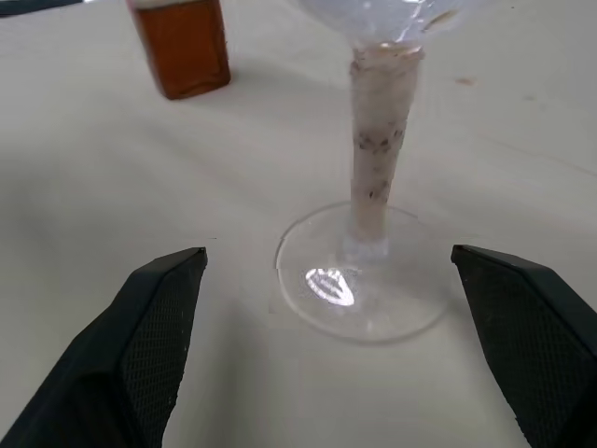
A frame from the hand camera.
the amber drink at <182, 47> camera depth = 24.8 cm
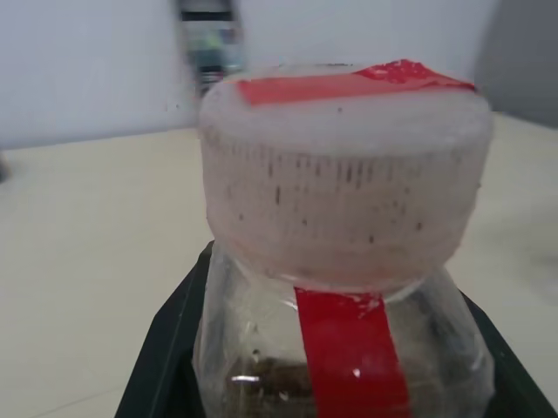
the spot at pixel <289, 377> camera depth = 6.6 cm
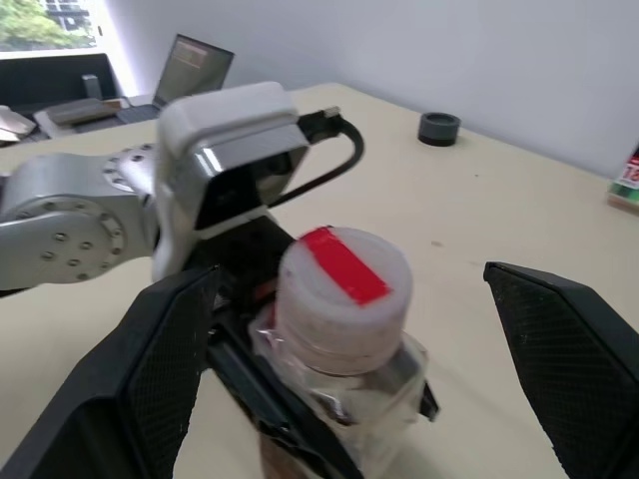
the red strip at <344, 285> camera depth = 10.8 cm
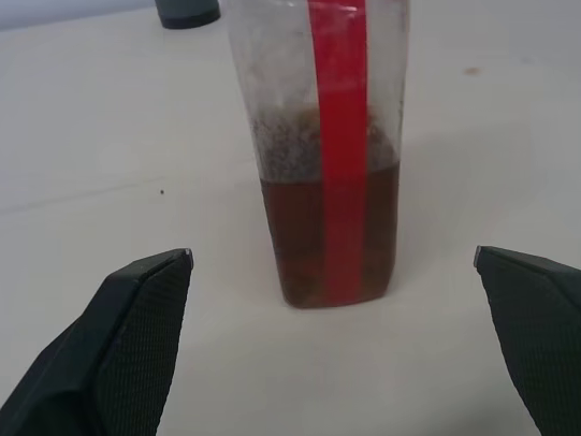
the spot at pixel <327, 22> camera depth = 10.6 cm
